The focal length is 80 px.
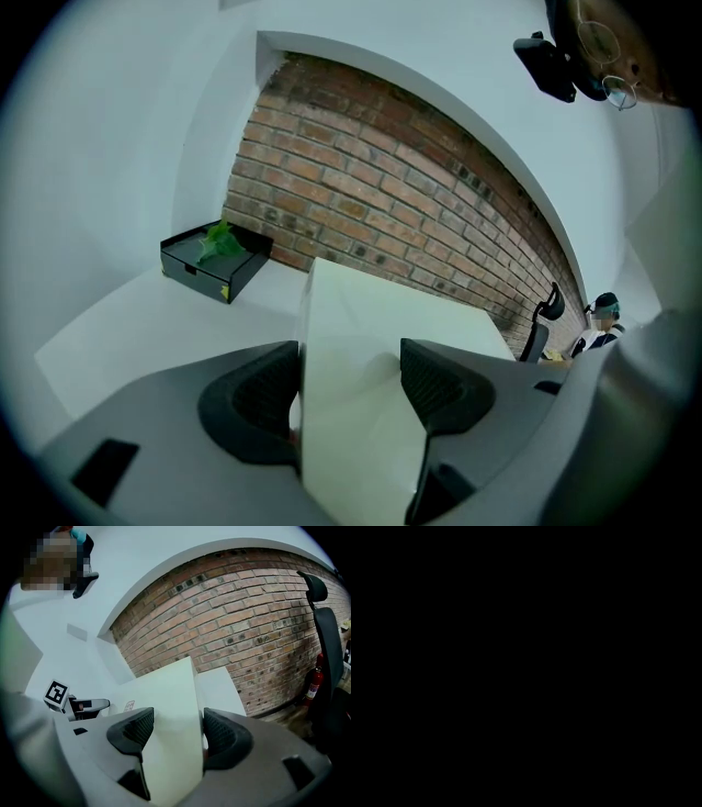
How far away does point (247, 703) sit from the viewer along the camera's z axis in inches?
22.79

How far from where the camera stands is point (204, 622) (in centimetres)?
47.3

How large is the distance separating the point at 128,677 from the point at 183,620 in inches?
29.89

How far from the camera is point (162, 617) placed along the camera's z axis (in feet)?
1.753

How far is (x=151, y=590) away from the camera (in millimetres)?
471

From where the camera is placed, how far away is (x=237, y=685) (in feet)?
1.804

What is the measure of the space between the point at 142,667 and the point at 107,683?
1.187 ft

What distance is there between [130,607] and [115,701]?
0.731 metres

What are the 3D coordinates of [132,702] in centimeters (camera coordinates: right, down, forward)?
(-8.4, 7.3, 14.3)

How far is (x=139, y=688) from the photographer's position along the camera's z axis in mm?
158

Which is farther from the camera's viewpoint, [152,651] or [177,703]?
[152,651]

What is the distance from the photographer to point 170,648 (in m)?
0.609

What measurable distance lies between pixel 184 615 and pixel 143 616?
0.324 m

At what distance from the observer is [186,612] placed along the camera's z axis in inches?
18.80

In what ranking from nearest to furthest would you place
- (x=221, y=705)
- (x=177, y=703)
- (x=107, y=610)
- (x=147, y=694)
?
(x=177, y=703) → (x=147, y=694) → (x=221, y=705) → (x=107, y=610)

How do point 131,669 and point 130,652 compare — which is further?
point 131,669

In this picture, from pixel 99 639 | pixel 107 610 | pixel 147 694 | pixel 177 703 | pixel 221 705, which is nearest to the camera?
pixel 177 703

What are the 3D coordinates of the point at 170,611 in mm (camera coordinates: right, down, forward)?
(-36, -363, 503)

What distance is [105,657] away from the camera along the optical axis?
25.57 inches

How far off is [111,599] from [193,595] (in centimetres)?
56.1

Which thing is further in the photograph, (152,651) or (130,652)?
(130,652)

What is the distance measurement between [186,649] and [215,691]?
1.107ft

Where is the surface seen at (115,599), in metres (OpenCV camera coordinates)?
(-0.413, -0.444, 0.398)
